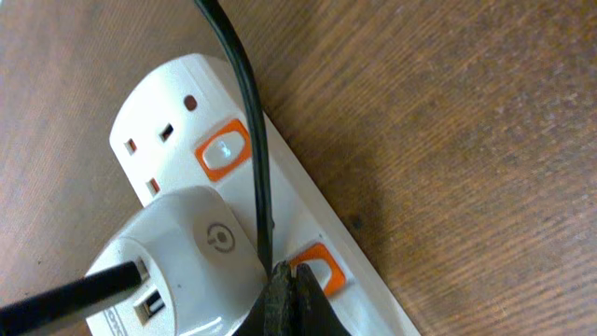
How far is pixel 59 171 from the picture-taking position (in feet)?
0.721

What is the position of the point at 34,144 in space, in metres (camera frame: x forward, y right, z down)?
(0.235, -0.205, -0.018)

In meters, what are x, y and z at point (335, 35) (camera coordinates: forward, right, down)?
(0.114, 0.015, -0.049)

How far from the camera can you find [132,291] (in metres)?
0.081

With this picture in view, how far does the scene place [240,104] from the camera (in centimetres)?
11.7

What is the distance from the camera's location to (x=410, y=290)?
108 mm

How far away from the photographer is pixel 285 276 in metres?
0.081

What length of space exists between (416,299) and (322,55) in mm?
96

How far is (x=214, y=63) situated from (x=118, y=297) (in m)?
0.089

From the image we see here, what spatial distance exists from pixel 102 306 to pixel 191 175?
0.175ft

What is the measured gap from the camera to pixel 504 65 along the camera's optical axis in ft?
0.297

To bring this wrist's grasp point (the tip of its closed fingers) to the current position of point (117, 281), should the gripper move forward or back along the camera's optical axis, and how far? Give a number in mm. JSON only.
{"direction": "back", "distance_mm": 18}

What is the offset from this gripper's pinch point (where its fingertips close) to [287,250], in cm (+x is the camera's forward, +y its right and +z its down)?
(0.8, -0.3, -0.6)

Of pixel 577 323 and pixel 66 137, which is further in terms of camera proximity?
pixel 66 137

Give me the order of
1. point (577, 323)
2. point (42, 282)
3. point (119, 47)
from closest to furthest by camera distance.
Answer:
point (577, 323) < point (119, 47) < point (42, 282)

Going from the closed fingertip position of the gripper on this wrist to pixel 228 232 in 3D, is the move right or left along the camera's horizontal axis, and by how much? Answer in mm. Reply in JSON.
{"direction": "left", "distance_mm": 20}

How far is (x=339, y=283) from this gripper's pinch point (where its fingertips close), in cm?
1.5

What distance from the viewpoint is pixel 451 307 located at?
0.102 meters

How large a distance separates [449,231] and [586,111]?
0.165 ft

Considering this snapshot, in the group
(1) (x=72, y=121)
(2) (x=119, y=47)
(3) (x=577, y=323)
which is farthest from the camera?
(1) (x=72, y=121)

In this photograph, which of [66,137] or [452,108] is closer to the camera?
[452,108]

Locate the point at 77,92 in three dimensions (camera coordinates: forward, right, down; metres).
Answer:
(0.200, -0.145, -0.049)

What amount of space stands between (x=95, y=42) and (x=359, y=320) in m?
0.212

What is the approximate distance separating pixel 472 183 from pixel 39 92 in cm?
28.5

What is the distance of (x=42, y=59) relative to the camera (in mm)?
218

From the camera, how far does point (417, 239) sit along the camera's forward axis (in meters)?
0.106

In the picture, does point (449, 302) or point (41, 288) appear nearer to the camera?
point (449, 302)
